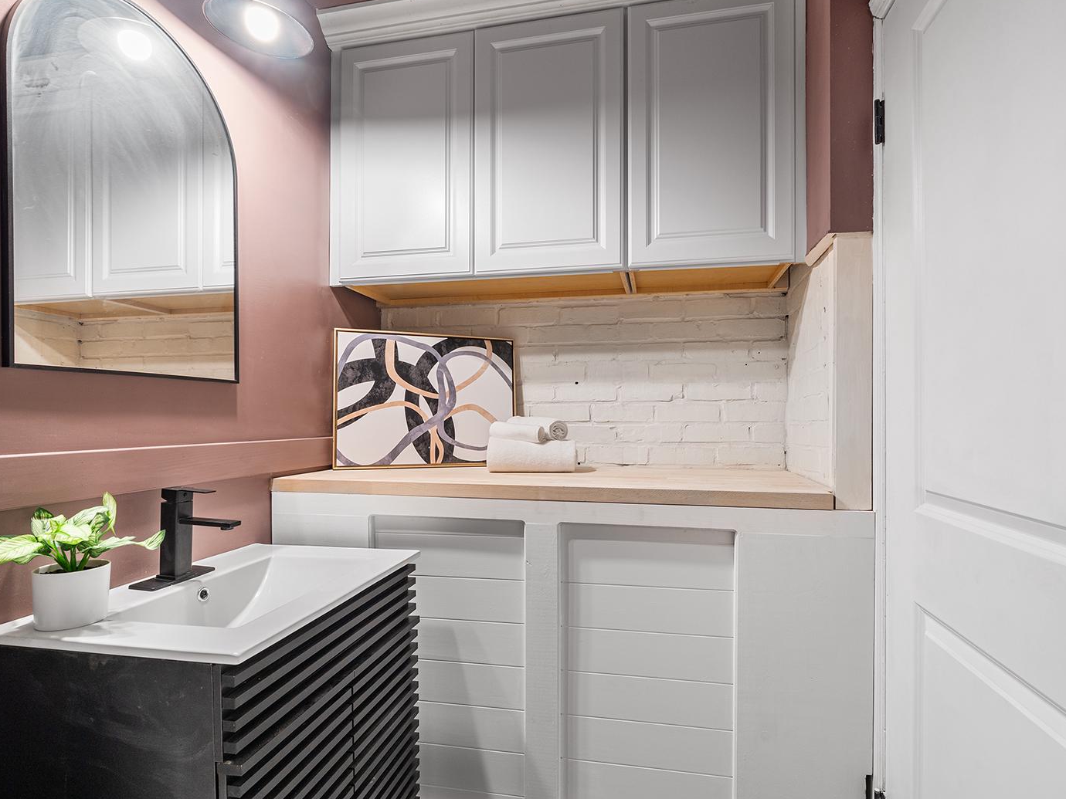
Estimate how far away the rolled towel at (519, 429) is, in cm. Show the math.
Opposite edges: (489, 428), (550, 435)
Physical size ≈ 19.9 cm
Apparent size = sqrt((550 - 489)^2 + (435 - 428)^2) = 61 px
Focal length ≈ 530 px
Depth = focal length * physical size / apparent size = 530 * 19.9 / 61 = 172.9 cm
